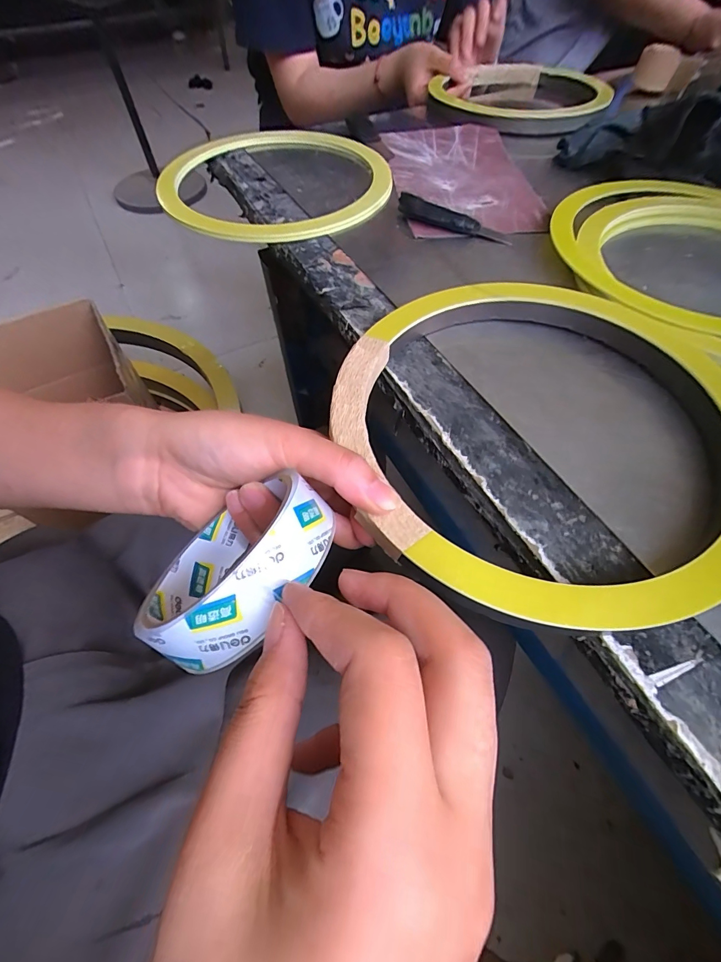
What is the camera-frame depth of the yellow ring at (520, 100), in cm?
49.4
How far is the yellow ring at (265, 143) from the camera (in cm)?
38.6
